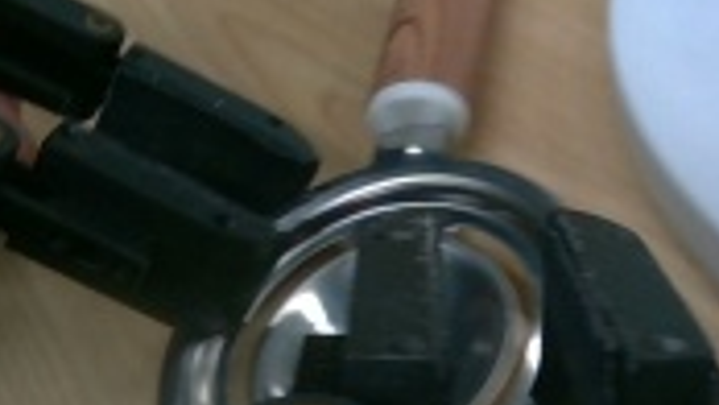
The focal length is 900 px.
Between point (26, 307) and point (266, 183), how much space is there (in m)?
0.058

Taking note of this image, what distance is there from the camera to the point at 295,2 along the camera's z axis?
236mm

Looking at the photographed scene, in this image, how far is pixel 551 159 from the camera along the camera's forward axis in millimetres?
173

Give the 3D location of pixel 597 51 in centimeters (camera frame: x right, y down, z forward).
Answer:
(5.1, -3.2, 19.1)

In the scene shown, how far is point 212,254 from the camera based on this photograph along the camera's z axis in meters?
0.142

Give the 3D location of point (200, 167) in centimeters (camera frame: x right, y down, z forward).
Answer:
(-2.9, -0.6, 17.0)

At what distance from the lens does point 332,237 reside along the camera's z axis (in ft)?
0.516

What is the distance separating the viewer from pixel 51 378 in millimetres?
172

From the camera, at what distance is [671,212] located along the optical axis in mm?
152

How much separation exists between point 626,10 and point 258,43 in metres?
0.091

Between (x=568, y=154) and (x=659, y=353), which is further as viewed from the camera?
(x=568, y=154)

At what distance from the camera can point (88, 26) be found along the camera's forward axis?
17.0cm

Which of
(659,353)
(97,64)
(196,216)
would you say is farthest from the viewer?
(97,64)

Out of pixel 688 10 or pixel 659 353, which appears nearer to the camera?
pixel 659 353

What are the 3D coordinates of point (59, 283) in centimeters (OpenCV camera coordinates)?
(-6.1, 1.7, 18.9)

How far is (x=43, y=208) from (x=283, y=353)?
1.67 inches

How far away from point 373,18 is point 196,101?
7.0 centimetres

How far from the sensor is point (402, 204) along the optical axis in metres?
0.157

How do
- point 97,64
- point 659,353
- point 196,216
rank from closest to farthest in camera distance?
point 659,353 < point 196,216 < point 97,64

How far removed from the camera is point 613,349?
0.242 ft

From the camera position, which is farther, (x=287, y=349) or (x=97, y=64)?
(x=97, y=64)

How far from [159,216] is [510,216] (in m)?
0.056

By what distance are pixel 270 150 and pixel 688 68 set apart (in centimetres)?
7.9
